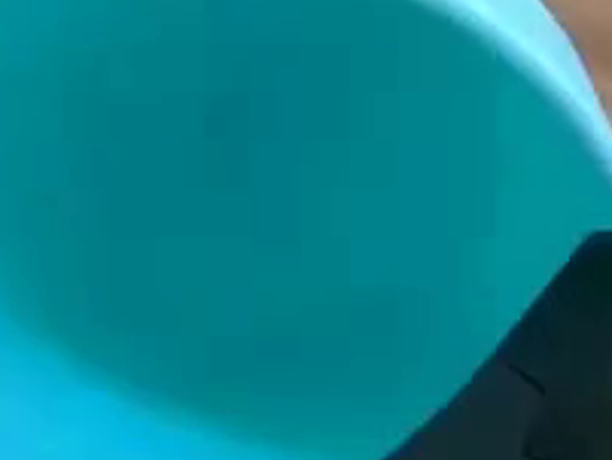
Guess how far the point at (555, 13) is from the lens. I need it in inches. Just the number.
6.8
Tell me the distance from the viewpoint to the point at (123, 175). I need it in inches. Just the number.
5.4
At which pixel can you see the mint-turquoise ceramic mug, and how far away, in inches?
(150, 242), 5.6 in
